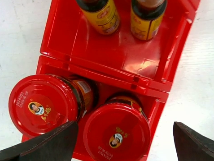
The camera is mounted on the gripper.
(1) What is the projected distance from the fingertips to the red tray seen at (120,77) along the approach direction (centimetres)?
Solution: approximately 8.4 centimeters
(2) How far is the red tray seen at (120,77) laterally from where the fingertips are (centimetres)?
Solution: left 0.7 centimeters
